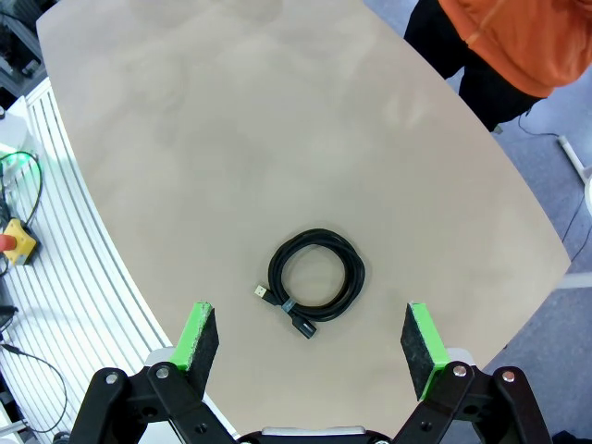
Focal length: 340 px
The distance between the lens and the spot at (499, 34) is 52.3 cm.
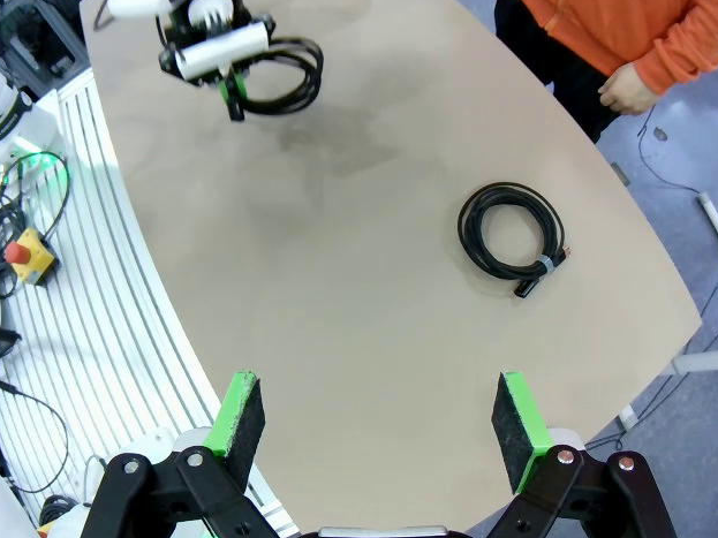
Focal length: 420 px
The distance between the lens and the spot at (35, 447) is 56.2 cm.
